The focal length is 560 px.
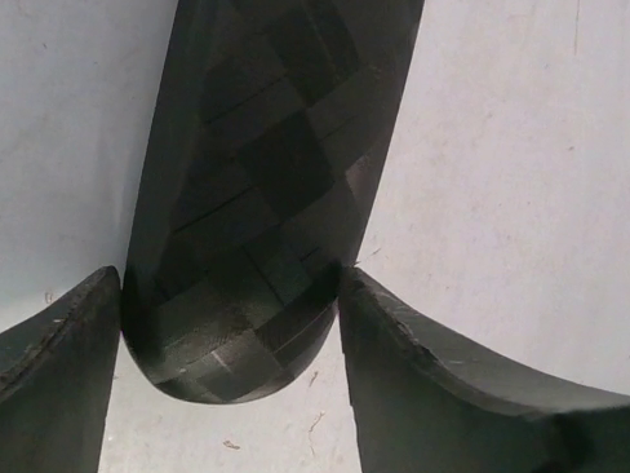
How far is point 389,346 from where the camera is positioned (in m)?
0.099

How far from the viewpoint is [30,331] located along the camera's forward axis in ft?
0.304

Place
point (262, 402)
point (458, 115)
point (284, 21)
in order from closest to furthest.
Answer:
point (284, 21) < point (262, 402) < point (458, 115)

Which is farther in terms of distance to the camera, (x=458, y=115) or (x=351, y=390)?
(x=458, y=115)

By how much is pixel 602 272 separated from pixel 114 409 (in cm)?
25.9

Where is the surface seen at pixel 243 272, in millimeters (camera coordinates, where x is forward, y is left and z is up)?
(131, 17, -8)

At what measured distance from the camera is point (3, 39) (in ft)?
0.385

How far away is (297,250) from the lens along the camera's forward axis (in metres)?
0.137

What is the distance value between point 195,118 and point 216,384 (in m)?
0.065

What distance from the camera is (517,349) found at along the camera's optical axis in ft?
0.913

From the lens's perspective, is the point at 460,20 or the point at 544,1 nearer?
the point at 460,20

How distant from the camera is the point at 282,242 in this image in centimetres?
13.4

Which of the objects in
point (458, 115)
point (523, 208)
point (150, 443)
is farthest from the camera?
point (523, 208)

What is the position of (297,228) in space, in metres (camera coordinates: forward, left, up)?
(0.135, 0.005, 0.002)

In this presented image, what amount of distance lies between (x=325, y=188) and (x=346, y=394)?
106mm

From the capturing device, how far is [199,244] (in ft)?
0.413

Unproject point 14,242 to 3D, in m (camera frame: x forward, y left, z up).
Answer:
(0.129, 0.075, -0.002)

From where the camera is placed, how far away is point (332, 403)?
0.694 ft

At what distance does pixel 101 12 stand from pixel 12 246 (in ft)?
0.205

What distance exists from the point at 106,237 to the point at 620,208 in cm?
26.7

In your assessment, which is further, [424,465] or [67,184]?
[67,184]

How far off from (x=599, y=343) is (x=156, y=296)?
0.913 feet

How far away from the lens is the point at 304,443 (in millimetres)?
207
